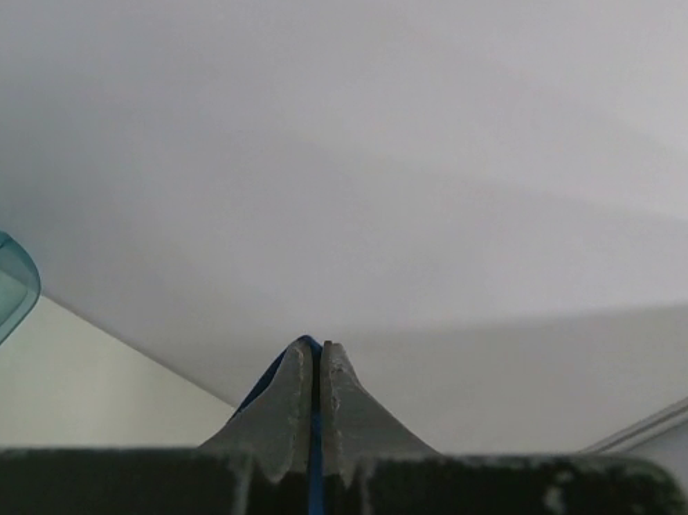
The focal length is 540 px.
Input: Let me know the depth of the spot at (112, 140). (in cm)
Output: About 62.2 cm from the camera.
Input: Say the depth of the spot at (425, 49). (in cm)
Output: 57.5 cm from the camera.
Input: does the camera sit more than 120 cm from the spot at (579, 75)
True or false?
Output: False.
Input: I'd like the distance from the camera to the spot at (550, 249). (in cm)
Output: Estimated at 73.0 cm.
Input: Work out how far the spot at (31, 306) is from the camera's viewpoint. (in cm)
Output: Somewhere near 63.7 cm.
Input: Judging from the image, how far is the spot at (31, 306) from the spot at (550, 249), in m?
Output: I'd say 0.671 m.
